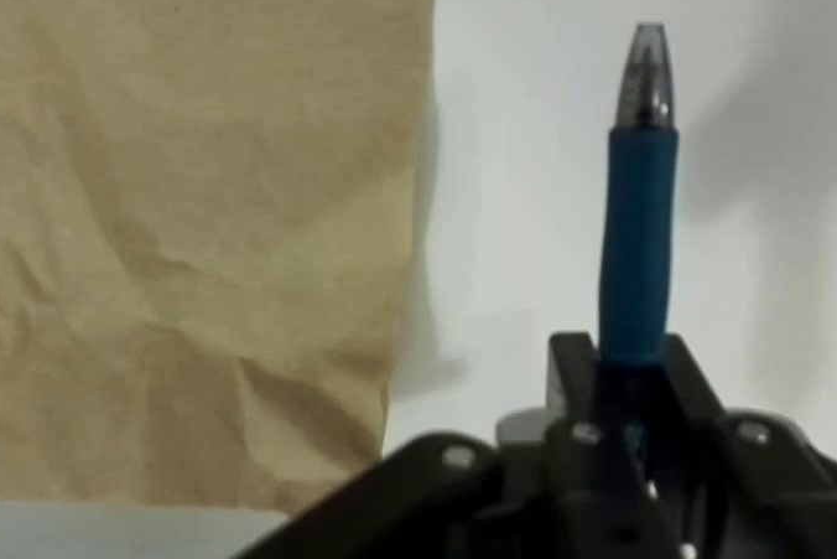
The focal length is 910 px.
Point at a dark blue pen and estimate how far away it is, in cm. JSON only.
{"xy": [643, 140], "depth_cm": 14.2}
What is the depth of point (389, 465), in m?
0.118
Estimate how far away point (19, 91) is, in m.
0.190
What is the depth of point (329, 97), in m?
0.188
